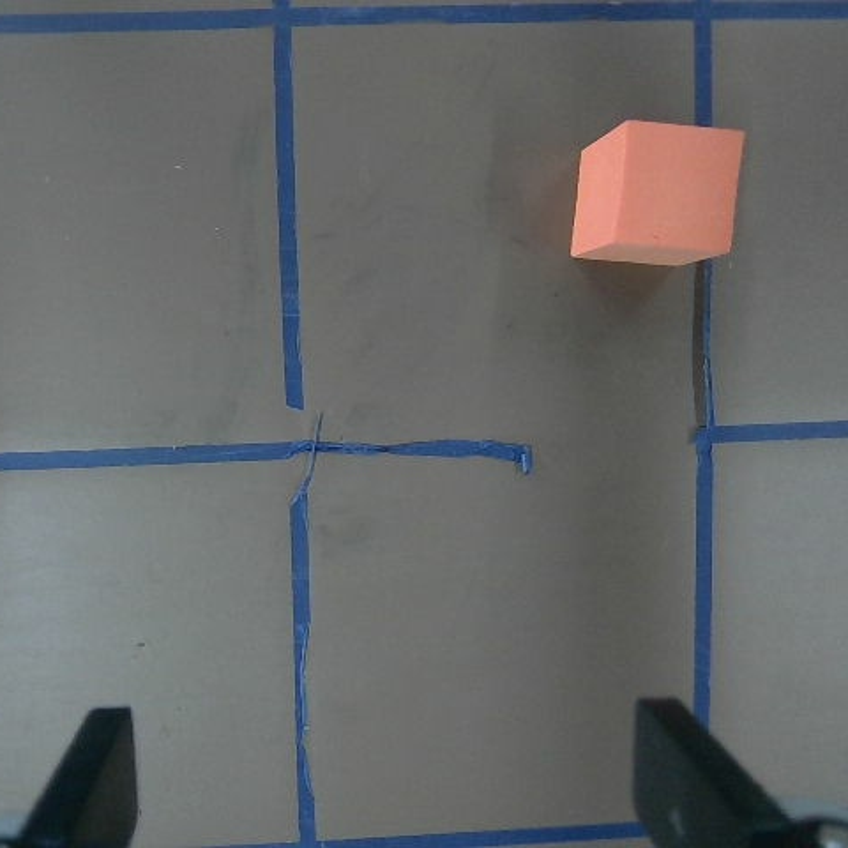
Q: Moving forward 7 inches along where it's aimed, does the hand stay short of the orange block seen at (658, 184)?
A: Yes
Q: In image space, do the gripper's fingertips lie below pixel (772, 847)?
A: No
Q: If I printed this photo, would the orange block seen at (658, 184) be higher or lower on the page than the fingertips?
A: Higher
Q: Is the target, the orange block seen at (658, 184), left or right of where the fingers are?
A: Right
